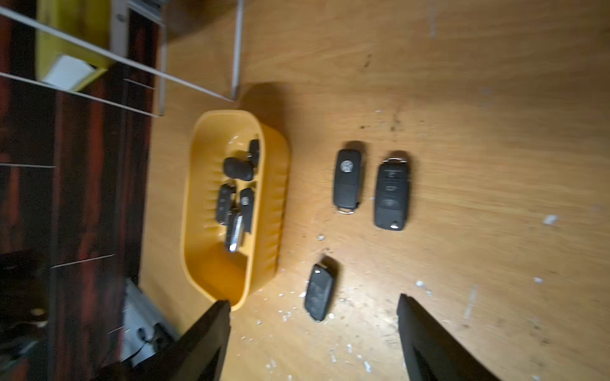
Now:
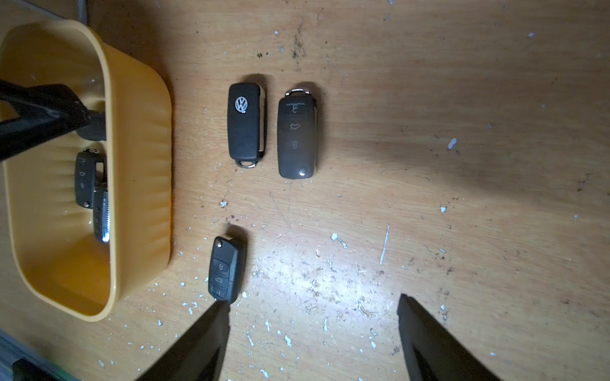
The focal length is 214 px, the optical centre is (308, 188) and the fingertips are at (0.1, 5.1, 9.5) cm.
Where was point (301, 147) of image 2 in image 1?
[395, 205]
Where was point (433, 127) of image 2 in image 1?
[529, 201]
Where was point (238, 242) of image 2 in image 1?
[331, 271]
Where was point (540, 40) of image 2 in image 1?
out of view
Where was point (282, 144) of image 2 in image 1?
[378, 201]
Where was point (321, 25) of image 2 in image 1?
[418, 108]
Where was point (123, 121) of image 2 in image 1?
[265, 175]
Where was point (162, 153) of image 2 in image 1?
[280, 194]
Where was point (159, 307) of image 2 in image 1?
[260, 309]
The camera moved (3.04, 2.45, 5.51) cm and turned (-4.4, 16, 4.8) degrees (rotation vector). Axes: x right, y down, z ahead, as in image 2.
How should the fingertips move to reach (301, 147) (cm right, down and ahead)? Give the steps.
In image 1: (395, 205)
Lens distortion: small, but non-square pixels can throw off triangulation
Depth by eye ≈ 17.0 cm
Right of the camera ≈ -0.6 cm
Down from the camera ≈ -3.1 cm
Offset = (right, down, depth) - fingertips = (-0.6, -3.1, 17.0) - (0.1, 5.1, 9.5) = (-0.7, -8.2, 7.5) cm
If I closed now, would that point be between the fingertips? no
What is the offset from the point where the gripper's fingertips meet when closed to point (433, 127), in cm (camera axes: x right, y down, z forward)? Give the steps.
In image 1: (529, 201)
Lens distortion: small, but non-square pixels can throw off triangulation
Depth by eye ≈ 15.6 cm
Right of the camera ≈ 9.2 cm
Down from the camera ≈ -4.2 cm
Offset = (right, down, depth) - fingertips = (9.2, -4.2, 15.6) - (0.1, 5.1, 9.5) = (9.1, -9.3, 6.1) cm
If I closed now, would that point be between the fingertips? no
